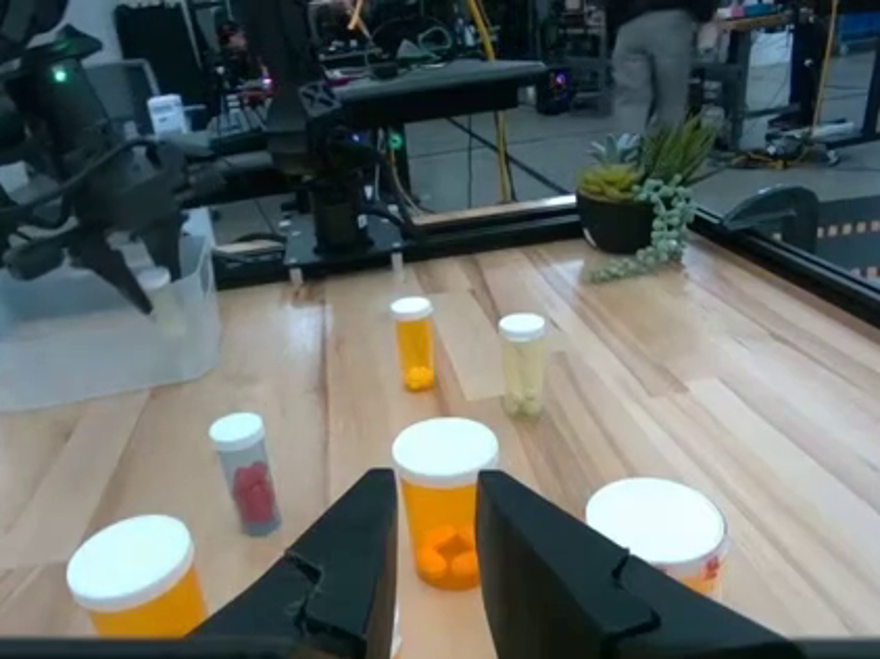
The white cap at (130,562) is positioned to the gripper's left.
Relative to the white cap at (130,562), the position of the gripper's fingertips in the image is higher.
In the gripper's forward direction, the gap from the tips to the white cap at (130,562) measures 11 cm.
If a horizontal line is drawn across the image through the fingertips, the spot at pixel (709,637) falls below it.
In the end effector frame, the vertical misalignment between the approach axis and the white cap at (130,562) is 9 cm down.
